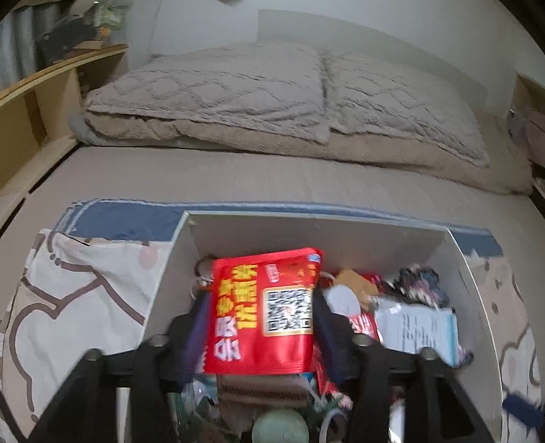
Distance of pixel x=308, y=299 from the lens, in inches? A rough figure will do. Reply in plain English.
In this image, the depth of pixel x=308, y=299 is roughly 4 inches.

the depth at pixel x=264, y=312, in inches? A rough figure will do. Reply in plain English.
Pixel x=264, y=312 lies at roughly 4 inches from the camera.

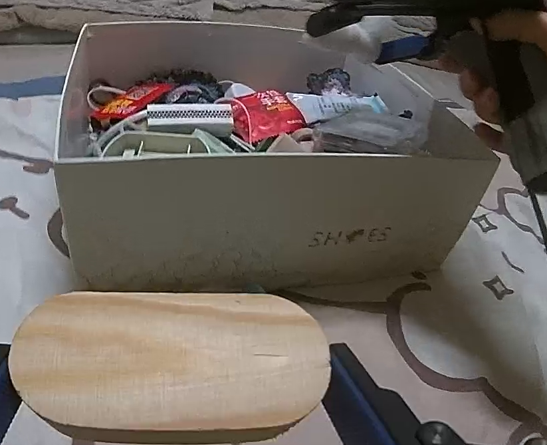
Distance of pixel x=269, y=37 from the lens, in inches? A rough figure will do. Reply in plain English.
In this image, the depth of pixel x=269, y=37 is roughly 17 inches.

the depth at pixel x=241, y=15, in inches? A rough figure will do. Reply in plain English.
Pixel x=241, y=15 lies at roughly 30 inches from the camera.

